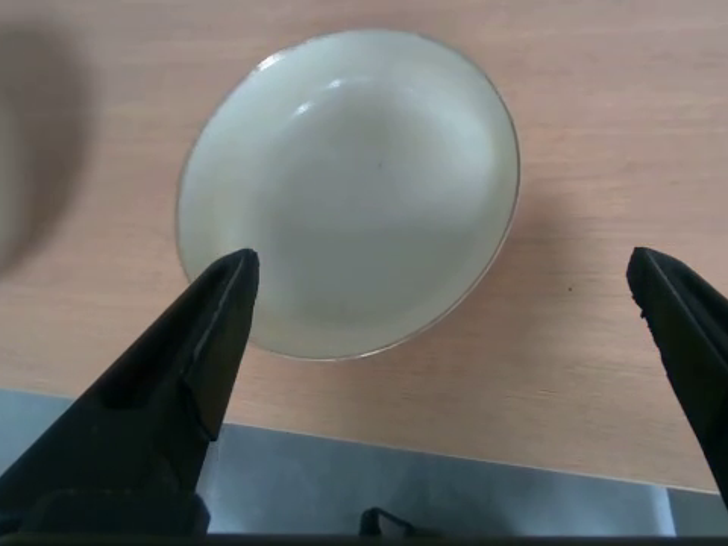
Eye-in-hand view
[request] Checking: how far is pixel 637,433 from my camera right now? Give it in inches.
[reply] 6.9
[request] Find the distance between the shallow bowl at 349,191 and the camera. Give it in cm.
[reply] 23.7
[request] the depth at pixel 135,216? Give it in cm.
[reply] 27.9
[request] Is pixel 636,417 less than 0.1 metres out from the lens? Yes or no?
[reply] No
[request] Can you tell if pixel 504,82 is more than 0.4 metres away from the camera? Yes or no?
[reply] No
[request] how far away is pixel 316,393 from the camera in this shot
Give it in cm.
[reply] 22.1
